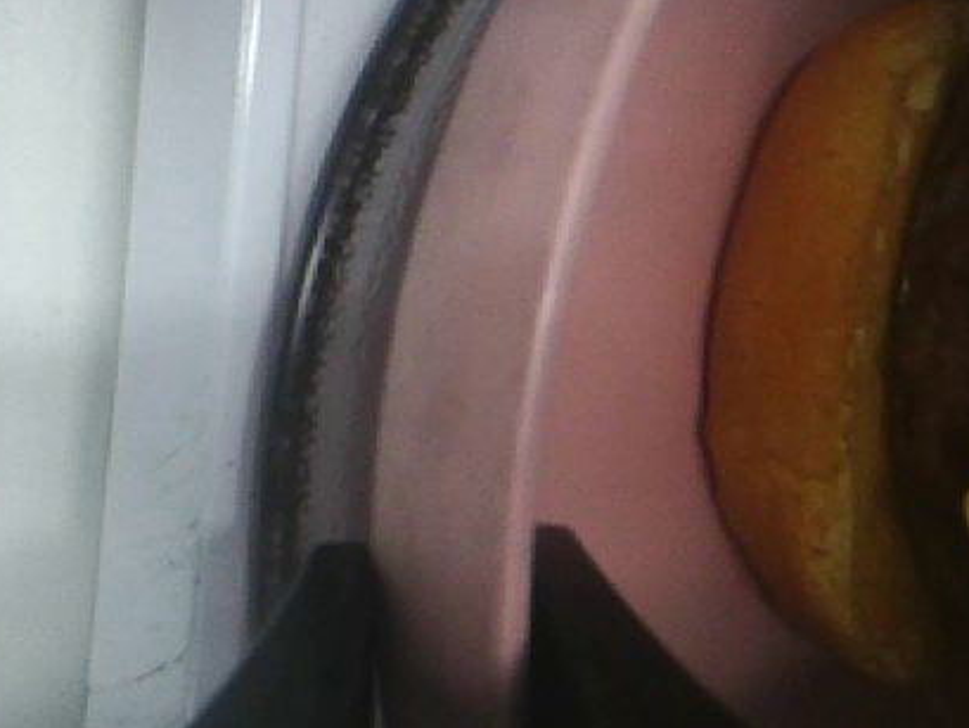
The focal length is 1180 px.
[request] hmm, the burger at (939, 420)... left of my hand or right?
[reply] Right.
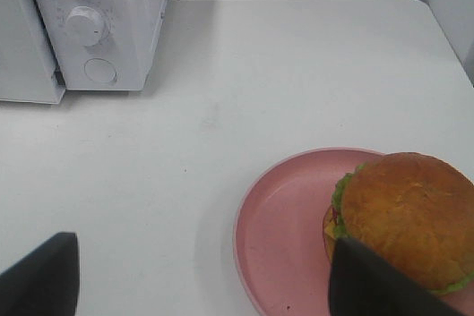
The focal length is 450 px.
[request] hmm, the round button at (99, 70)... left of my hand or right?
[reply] Left.
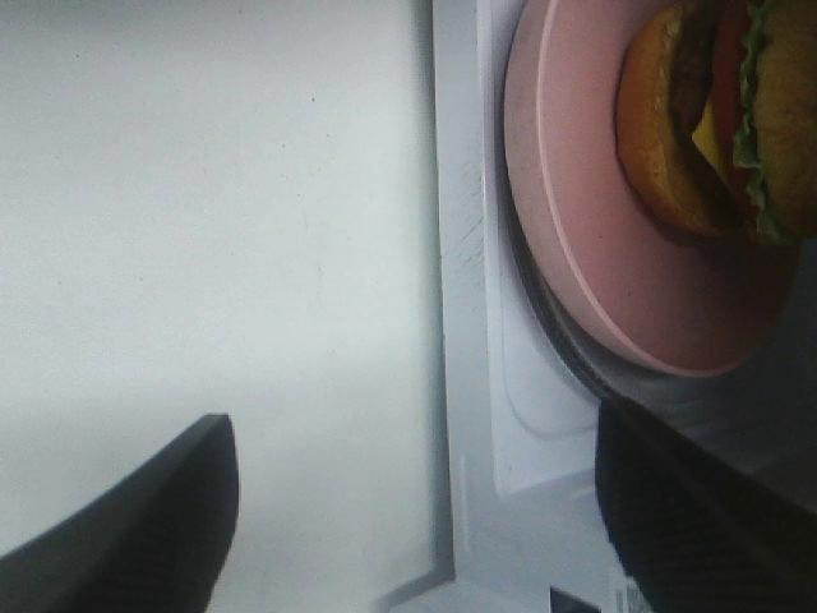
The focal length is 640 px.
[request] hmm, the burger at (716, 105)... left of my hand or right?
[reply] Right.
